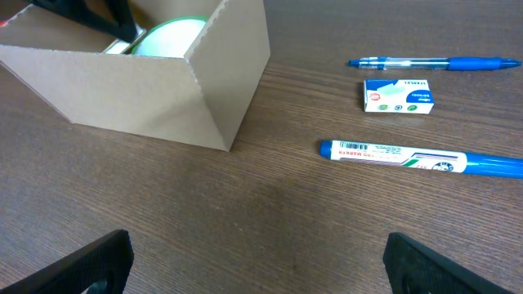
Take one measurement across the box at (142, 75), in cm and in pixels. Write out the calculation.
Real size ≈ 21.7 cm
Edge pixels: (16, 75), (261, 75)
Size in the image = 261 - 16 = 245 px
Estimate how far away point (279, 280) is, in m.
0.175
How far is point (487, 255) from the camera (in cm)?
16.5
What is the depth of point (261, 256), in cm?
18.6
